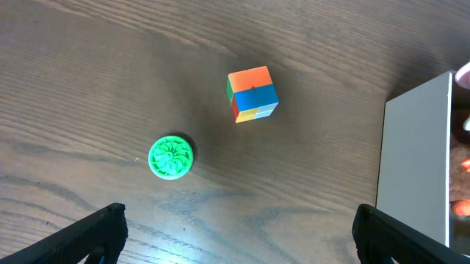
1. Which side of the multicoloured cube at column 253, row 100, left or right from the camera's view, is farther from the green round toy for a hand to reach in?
Right.
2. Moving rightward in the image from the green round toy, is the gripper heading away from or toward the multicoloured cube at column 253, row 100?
Toward.
